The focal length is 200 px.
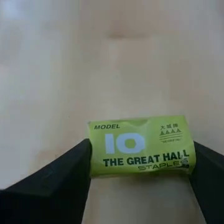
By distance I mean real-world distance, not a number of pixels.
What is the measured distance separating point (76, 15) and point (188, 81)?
12.5cm

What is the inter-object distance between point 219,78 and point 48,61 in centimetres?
12.8

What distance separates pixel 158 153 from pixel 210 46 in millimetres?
94

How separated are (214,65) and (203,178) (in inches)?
3.18

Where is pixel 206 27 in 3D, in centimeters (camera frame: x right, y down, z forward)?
(7.1, -6.4, 14.8)

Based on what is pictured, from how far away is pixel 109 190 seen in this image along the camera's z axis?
0.106 meters

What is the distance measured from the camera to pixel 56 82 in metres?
0.152

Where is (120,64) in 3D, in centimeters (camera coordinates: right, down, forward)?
(0.6, -3.5, 14.8)

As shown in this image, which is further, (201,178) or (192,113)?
(192,113)

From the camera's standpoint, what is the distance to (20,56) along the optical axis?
0.580ft

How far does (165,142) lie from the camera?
9.3cm

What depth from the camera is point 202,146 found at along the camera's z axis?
9.4cm

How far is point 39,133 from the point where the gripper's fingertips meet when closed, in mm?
67

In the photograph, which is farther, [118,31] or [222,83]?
[118,31]

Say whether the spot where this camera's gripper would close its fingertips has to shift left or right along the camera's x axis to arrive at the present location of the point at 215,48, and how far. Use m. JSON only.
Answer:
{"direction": "right", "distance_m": 0.057}

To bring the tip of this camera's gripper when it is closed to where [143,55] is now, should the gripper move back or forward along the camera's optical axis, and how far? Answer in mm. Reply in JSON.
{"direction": "forward", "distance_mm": 39}

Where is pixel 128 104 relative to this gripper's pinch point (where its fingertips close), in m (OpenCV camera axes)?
(-0.004, -0.025, 0.021)

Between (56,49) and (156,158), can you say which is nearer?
(156,158)

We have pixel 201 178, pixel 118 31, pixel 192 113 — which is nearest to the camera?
pixel 201 178

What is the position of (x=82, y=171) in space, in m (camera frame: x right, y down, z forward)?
(-0.012, 0.025, 0.084)

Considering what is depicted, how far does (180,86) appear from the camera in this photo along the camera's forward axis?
12.8cm

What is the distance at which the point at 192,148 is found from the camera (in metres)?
0.091

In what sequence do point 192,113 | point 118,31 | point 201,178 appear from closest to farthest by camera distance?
point 201,178
point 192,113
point 118,31

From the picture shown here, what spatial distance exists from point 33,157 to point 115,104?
61 millimetres

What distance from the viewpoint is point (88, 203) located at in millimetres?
105

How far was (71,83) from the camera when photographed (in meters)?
0.149

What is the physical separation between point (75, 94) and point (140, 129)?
6.2 cm
